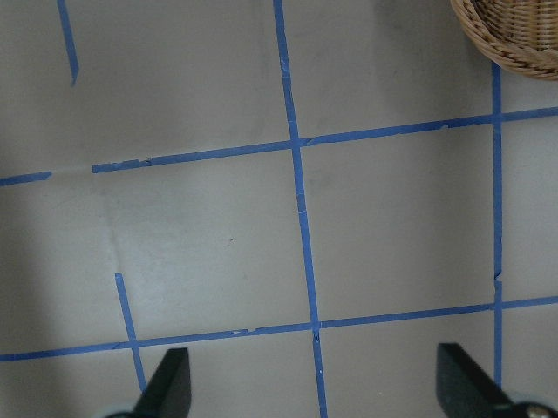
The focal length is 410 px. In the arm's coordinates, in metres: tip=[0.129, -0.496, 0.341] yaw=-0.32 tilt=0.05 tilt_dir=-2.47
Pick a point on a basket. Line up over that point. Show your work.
Basket: at (514, 32)
Spot straight below the gripper: (298, 213)
Error right in the picture ≈ 0.238 m
Error up in the picture ≈ 0.200 m
Picture right, in the arm's axes = (cos(yaw), sin(yaw)) = (cos(-0.32), sin(-0.32)) = (0.949, -0.315)
Picture up, in the arm's axes = (-sin(yaw), cos(yaw)) = (0.315, 0.949)
Move = error right × picture right + error up × picture up = 0.238 × (0.949, -0.315) + 0.200 × (0.315, 0.949) = (0.289, 0.115) m
Goal = tip + move = (0.129, -0.496) + (0.289, 0.115) = (0.418, -0.381) m
Distance to move = √(0.289² + 0.115²) = 0.311 m
Lined up already (within 0.02 m)? 0.311 ≥ 0.02, so no
